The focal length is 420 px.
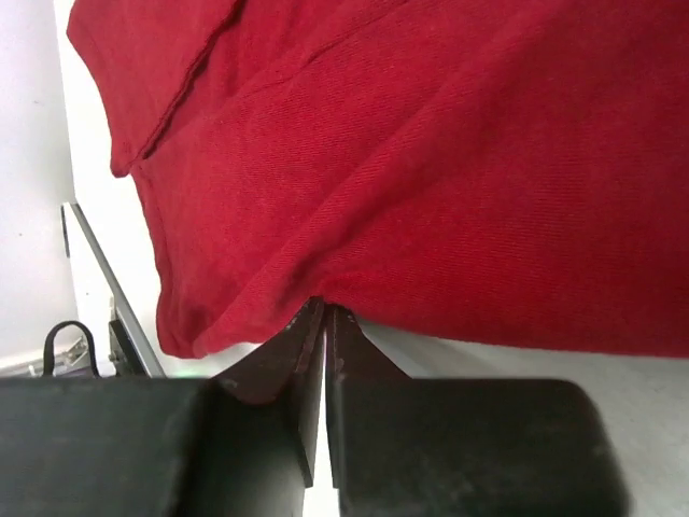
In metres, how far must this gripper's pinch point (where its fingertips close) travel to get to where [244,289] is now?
0.04

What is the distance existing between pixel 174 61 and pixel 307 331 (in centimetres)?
15.6

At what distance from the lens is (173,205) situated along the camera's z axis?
0.24 metres

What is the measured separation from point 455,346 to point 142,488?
9.5 cm

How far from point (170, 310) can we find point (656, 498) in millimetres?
266

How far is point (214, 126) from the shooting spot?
0.18 m

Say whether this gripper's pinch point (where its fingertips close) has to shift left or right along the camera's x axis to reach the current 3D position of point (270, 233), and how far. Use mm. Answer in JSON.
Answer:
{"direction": "left", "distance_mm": 22}

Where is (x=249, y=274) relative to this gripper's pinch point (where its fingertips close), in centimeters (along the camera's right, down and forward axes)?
(-3.5, -1.3, 3.2)

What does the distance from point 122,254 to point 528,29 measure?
40.0cm

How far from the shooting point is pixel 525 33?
79 mm

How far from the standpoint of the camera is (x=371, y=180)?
0.11 m

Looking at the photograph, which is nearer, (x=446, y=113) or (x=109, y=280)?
(x=446, y=113)

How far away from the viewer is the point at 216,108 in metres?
0.18

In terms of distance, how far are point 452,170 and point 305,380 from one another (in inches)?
2.28

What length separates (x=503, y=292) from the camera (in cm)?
9.4

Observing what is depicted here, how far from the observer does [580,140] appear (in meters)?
0.08

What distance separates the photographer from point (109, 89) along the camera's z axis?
0.919 ft

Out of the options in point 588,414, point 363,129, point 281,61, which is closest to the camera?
point 588,414

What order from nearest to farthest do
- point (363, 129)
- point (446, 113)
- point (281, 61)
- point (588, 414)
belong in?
point (588, 414) → point (446, 113) → point (363, 129) → point (281, 61)

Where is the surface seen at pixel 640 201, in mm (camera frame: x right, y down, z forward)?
(52, -11, 74)

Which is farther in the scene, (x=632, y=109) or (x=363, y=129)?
(x=363, y=129)

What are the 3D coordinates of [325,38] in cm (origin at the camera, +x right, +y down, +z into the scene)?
(-0.6, -6.5, 12.1)

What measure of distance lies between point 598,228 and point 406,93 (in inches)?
2.15

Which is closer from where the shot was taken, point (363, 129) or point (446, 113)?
point (446, 113)

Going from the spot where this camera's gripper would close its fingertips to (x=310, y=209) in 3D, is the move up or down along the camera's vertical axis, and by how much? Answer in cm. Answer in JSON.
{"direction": "up", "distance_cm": 3.5}

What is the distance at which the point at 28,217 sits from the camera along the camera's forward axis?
540mm

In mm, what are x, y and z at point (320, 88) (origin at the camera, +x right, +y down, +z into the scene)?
(-7, -53, 126)
